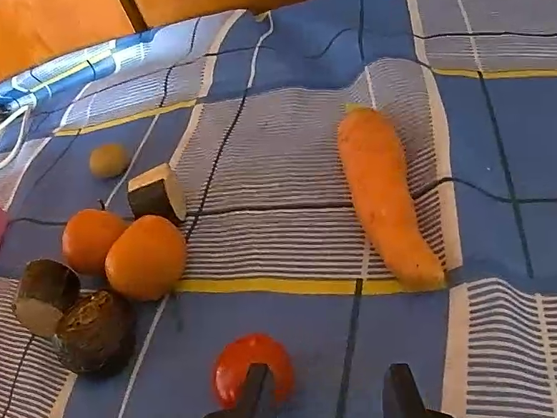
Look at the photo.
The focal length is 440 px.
<question>distance camera the carrot
Options: 0.04 meters | 0.20 meters | 0.42 meters | 0.09 meters</question>
<answer>0.20 meters</answer>
<question>distance camera the small round yellow-green fruit at (109, 160)
Options: 0.51 meters | 0.27 meters</question>
<answer>0.27 meters</answer>
<question>is the carrot thinner than 0.04 meters across
Options: No | Yes</question>
<answer>Yes</answer>
<question>Measure the straight-line distance from the small round yellow-green fruit at (109, 160) to the carrot at (371, 151).
Options: 1.62 meters | 0.19 meters | 0.79 meters | 0.39 meters</question>
<answer>0.19 meters</answer>
